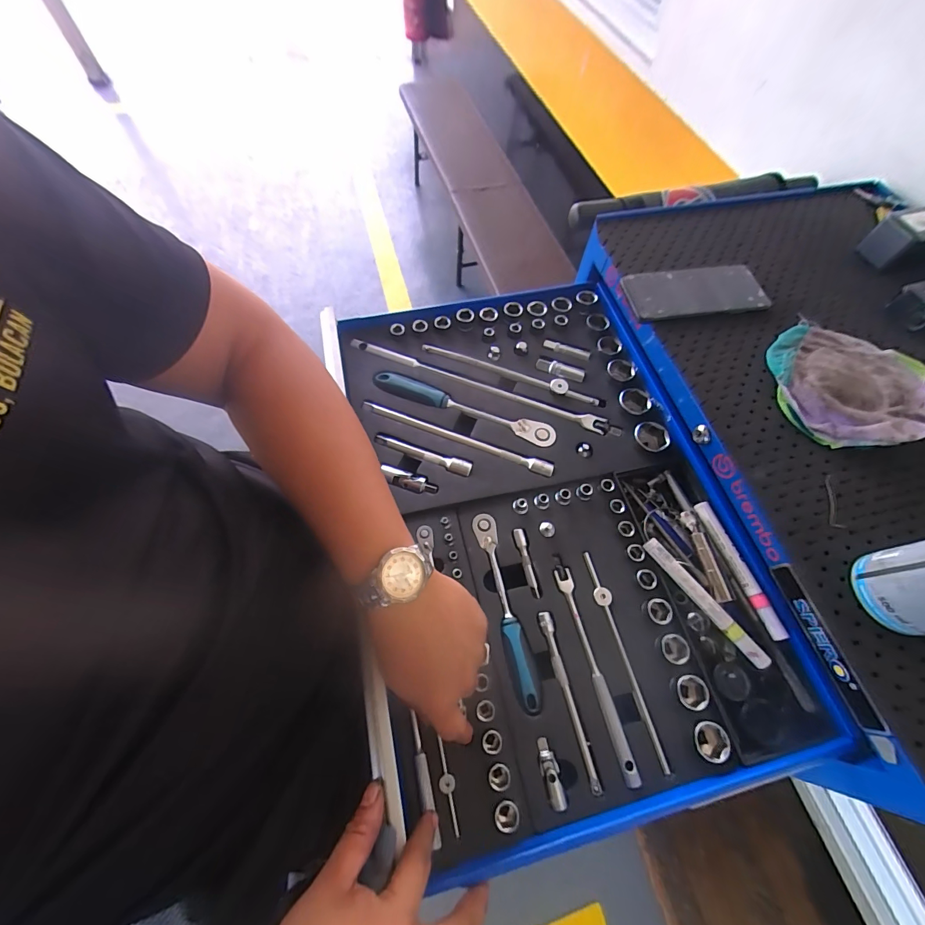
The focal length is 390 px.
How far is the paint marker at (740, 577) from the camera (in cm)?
39.8
